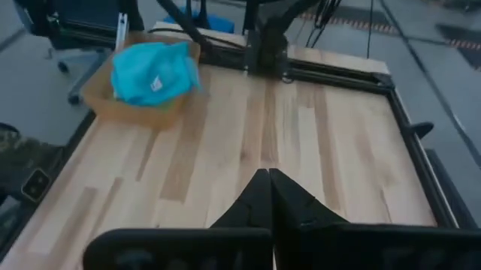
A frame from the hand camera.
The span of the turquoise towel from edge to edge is 167 millimeters.
